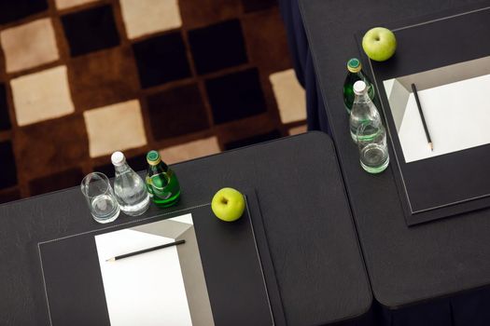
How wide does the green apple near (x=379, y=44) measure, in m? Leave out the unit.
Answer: 0.07
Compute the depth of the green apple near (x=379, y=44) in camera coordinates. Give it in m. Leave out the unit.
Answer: 2.10
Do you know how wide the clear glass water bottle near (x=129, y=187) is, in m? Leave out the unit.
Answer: 0.07
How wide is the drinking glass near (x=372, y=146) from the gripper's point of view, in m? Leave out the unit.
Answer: 0.06
